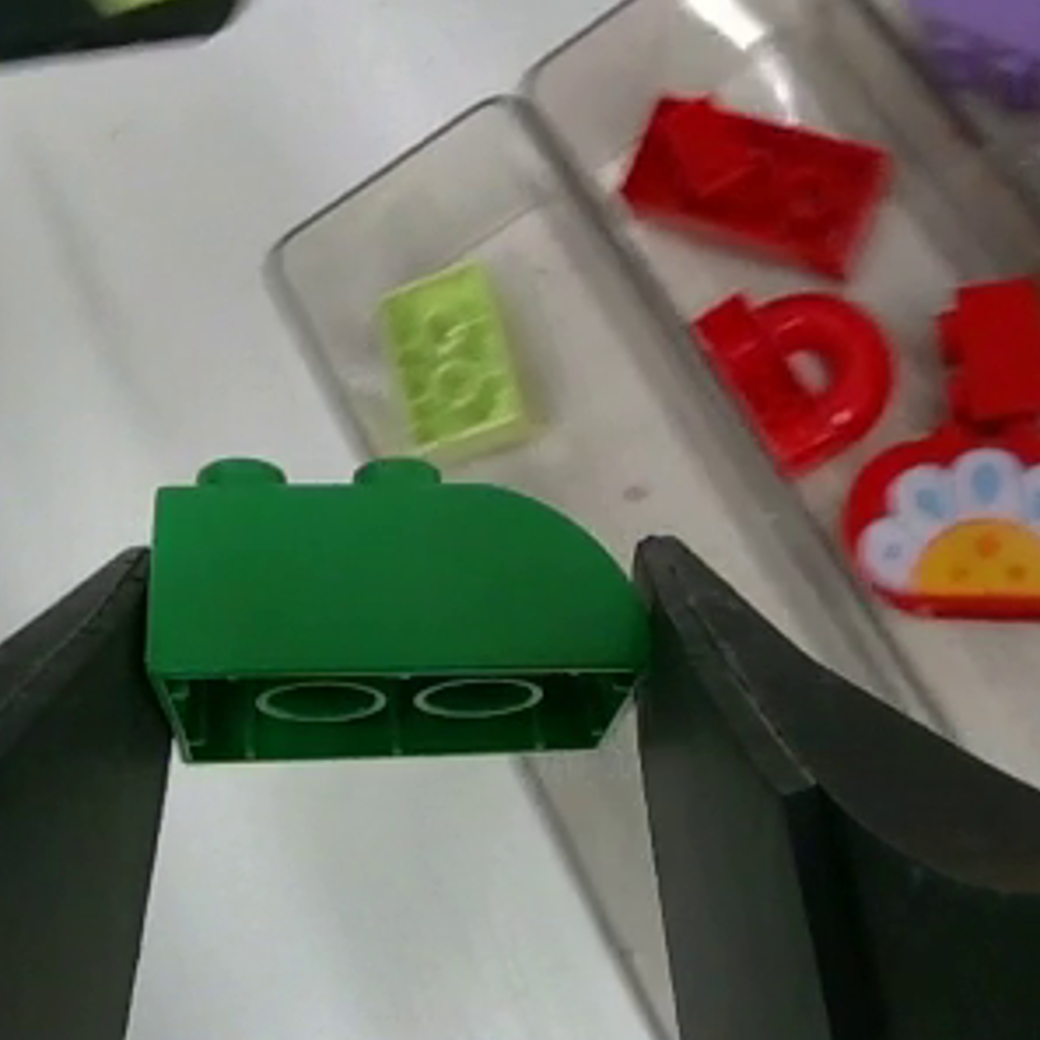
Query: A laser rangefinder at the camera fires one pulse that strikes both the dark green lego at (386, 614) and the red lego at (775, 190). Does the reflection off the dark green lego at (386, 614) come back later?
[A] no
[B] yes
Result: [A] no
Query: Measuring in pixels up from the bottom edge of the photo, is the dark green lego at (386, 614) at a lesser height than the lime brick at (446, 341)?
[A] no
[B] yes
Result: [B] yes
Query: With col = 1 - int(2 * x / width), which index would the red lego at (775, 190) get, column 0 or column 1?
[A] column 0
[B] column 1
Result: [A] column 0
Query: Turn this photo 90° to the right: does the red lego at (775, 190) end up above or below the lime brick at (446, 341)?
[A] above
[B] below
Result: [B] below
